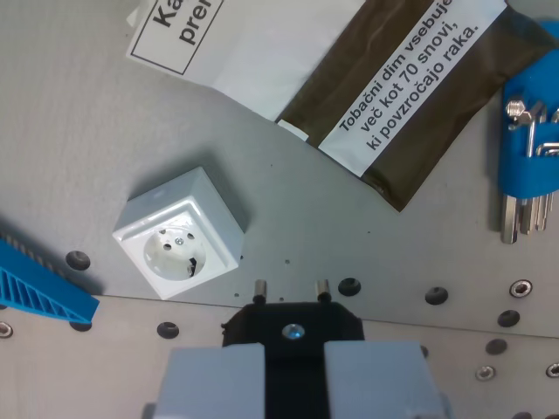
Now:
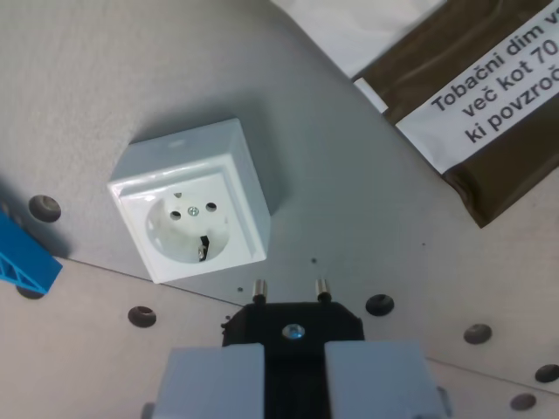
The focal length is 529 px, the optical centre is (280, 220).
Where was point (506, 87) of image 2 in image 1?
[387, 105]
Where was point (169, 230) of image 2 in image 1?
[165, 259]
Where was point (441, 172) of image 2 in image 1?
[359, 175]
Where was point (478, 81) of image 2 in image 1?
[367, 104]
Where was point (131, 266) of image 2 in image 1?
[150, 292]
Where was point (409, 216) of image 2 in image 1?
[350, 213]
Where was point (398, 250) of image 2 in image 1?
[351, 241]
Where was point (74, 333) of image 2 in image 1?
[120, 352]
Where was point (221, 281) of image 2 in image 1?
[220, 291]
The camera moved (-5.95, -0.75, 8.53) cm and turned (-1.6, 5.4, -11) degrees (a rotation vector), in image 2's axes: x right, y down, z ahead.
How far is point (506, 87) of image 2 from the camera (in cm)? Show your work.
In image 1: (387, 105)
Lens distortion: small
Corrected for the turn = (387, 105) rotated by (1.6, -5.4, 11) degrees = (358, 109)
Disparity in x = 358 - 506 = -148 px
Pixels from centre = 358 - 280 = 78 px
Depth = (focal length · move right - pixels from centre · move ahead) / disparity = (529 · (-5.95) - 78 · 8.53) / (-148) = (-3147.55 - 665.34) / (-148) = -3812.89 / (-148) = 25.8 cm
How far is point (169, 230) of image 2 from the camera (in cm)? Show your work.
In image 1: (165, 259)
Lens distortion: small
Corrected for the turn = (165, 259) rotated by (1.6, -5.4, 11) degrees = (108, 217)
Disparity in x = 108 - 169 = -61 px
Pixels from centre = 108 - 280 = -172 px
Depth = (focal length · move right - pixels from centre · move ahead) / disparity = (529 · (-5.95) - (-172) · 8.53) / (-61) = (-3147.55 - (-1467.16)) / (-61) = -1680.39 / (-61) = 27.5 cm
